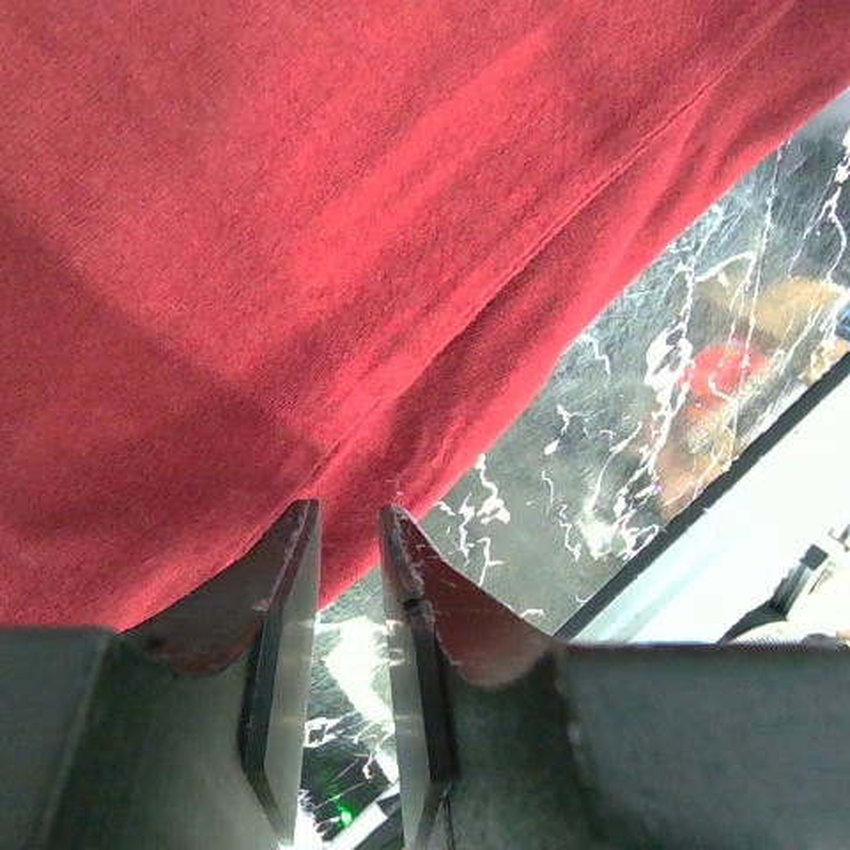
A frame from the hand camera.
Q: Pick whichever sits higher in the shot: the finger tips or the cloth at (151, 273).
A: the cloth at (151, 273)
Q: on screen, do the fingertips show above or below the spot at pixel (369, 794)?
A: above
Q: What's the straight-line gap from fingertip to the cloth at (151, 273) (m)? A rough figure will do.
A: 0.07
